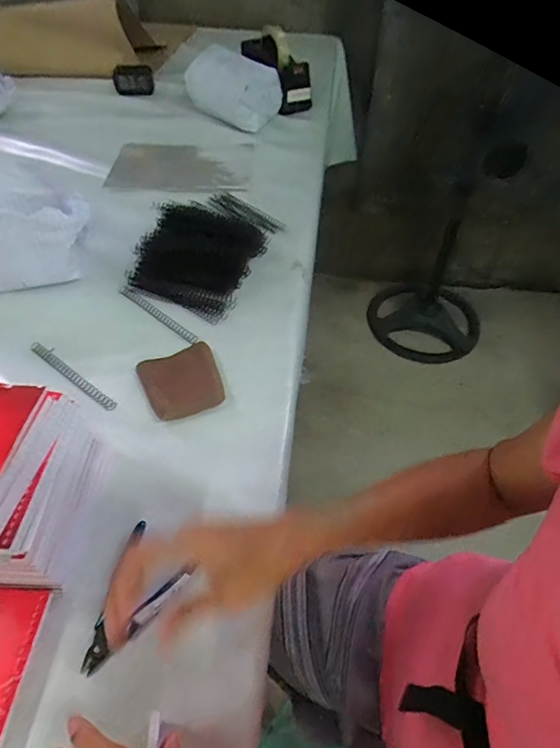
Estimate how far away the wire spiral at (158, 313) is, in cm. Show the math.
Endpoints: (122, 287), (196, 342)
True span ≈ 12.5 cm
Apparent span = √((196 − 122)² + (342 − 287)²) = 92 px
Focal length ≈ 460 px
Depth = focal length × true span / apparent span = 460 × 12.5 / 92 = 62.5 cm
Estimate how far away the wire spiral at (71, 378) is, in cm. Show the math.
Endpoints: (33, 343), (113, 410)
True span ≈ 12.5 cm
Apparent span = √((113 − 33)² + (410 − 343)²) = 104 px
Depth = focal length × true span / apparent span = 460 × 12.5 / 104 = 55.3 cm
